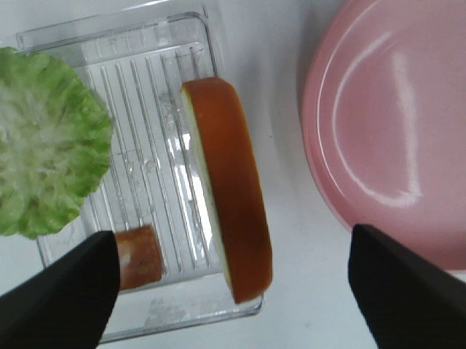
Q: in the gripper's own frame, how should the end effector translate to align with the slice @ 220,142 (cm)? 0.4 centimeters left and 3.0 centimeters up
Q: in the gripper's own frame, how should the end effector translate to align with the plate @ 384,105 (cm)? 11.1 centimeters right and 1.6 centimeters up
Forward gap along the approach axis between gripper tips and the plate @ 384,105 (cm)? 15.2 centimeters
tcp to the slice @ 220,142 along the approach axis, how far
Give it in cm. 2.7 centimeters
